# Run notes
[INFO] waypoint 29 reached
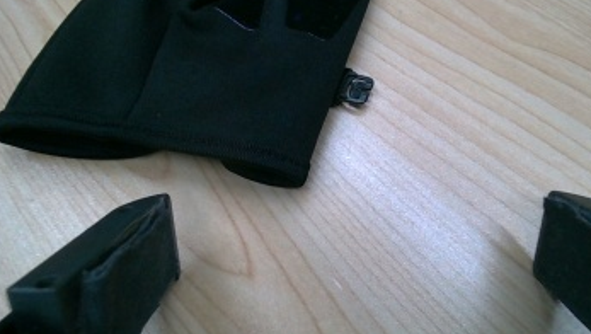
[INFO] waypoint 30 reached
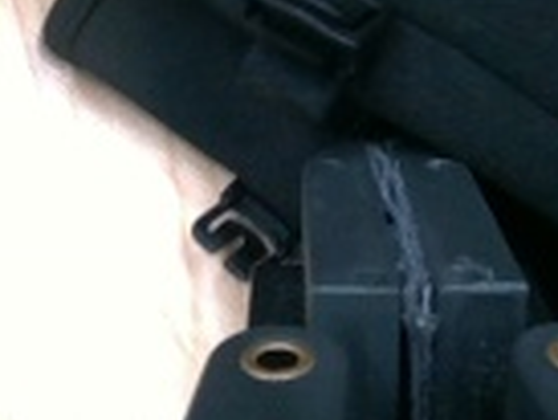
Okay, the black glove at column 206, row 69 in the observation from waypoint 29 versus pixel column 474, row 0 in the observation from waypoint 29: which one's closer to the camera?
the black glove at column 206, row 69 in the observation from waypoint 29
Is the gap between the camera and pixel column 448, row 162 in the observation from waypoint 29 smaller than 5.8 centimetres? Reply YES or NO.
NO
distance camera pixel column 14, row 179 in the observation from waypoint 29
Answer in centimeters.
11.3 centimetres
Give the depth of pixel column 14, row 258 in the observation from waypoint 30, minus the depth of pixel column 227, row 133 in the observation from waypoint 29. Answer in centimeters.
2.0 centimetres
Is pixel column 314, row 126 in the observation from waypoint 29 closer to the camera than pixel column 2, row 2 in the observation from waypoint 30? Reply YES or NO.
YES
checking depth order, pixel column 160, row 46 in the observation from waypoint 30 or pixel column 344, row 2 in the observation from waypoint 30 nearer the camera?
pixel column 344, row 2 in the observation from waypoint 30
